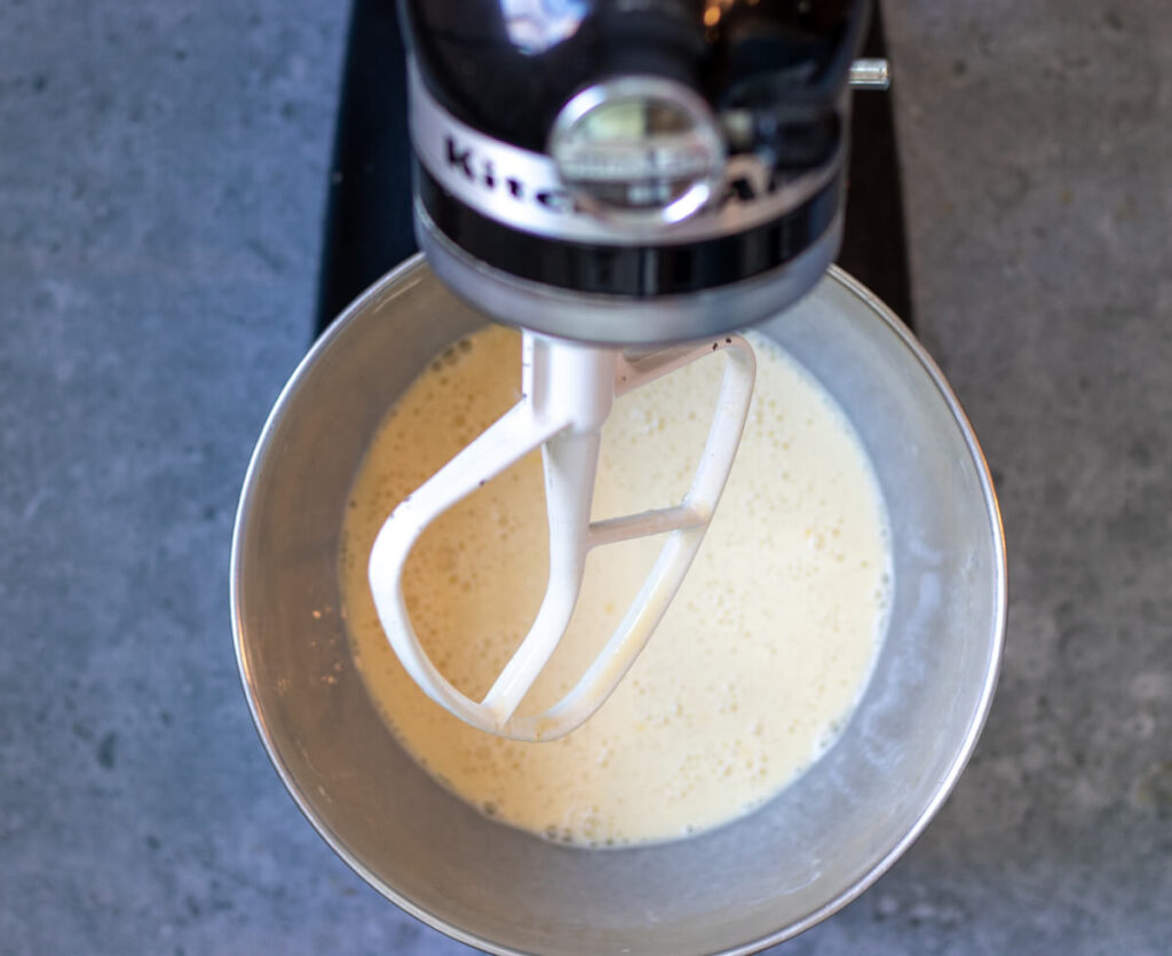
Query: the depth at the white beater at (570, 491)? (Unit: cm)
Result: I'd say 50.4 cm.
